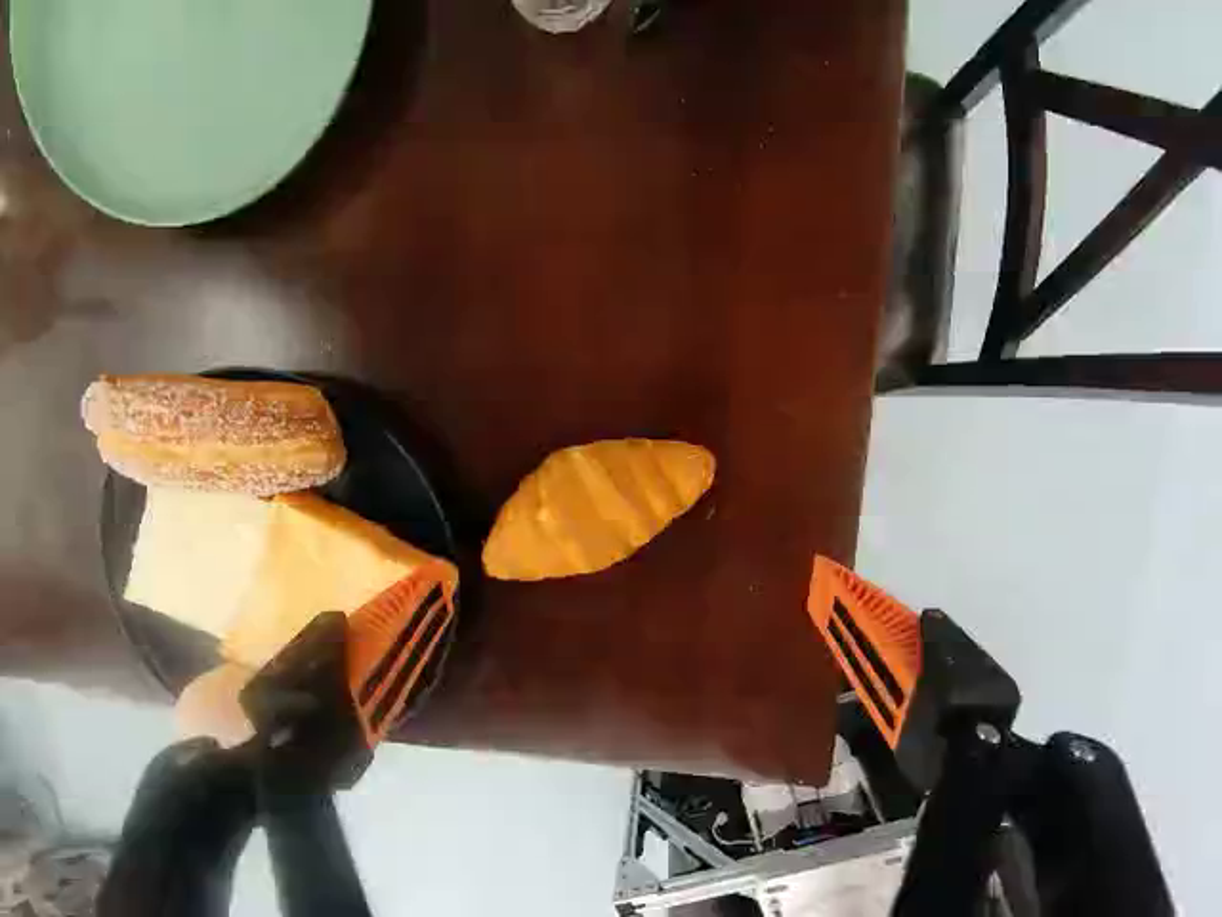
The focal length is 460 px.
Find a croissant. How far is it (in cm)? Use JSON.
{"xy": [600, 509], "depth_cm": 23.3}
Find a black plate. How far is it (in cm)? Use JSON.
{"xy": [388, 472], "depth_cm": 27.8}
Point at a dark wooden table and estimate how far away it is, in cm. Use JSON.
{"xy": [764, 289], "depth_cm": 24.5}
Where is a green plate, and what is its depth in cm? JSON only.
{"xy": [191, 94], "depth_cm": 25.6}
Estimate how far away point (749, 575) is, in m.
0.270
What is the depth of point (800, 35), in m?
0.225
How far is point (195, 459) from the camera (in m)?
0.225
